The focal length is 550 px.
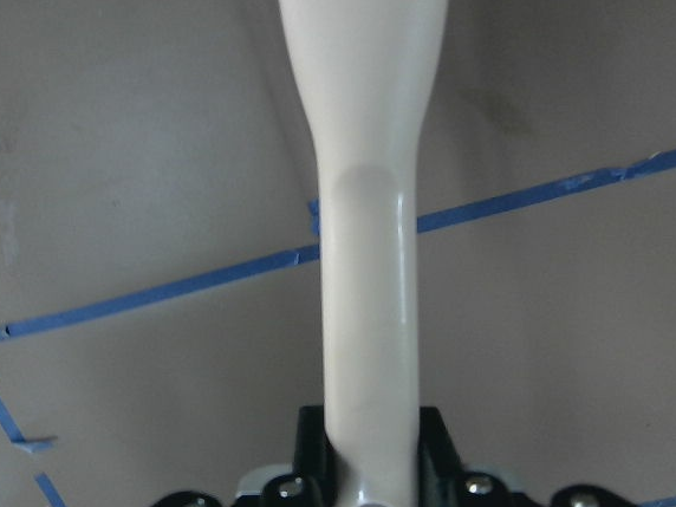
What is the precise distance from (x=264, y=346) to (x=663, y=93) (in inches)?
9.98

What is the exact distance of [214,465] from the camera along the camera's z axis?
1.215 ft

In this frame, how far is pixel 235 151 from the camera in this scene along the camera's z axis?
28.6cm

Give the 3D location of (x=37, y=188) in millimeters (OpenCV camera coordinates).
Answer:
(-163, -35, 297)

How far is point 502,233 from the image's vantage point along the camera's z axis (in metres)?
0.307

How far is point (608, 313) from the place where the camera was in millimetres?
327

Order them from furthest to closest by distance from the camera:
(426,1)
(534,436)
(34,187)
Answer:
(534,436) → (34,187) → (426,1)

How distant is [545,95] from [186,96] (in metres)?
0.180

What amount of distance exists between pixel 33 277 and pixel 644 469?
40.2cm

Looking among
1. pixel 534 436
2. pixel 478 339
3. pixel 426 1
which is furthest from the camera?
pixel 534 436

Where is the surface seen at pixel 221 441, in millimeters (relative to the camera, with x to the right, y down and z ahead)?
(-76, 123, 362)

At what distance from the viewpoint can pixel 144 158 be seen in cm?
28.9

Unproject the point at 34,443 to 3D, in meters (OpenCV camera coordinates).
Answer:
(-0.203, 0.127, 0.368)

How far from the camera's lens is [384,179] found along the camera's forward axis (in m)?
0.136

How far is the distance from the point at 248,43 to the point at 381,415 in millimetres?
196

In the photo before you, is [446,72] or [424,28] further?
[446,72]

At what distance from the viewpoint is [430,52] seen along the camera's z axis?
13.8 cm

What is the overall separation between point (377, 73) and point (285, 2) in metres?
0.032

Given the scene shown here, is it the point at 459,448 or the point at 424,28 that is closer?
the point at 424,28

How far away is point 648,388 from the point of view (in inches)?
13.46

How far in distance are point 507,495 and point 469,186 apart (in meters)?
0.210

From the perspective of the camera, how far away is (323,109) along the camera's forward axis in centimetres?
13.8

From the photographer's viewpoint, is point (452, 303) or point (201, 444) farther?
point (201, 444)
